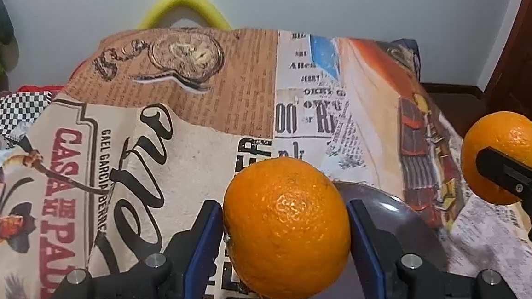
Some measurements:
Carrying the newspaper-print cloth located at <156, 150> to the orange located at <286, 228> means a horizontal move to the right in the frame.
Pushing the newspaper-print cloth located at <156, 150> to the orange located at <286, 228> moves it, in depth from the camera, closer
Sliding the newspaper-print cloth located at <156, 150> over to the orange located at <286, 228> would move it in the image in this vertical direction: down.
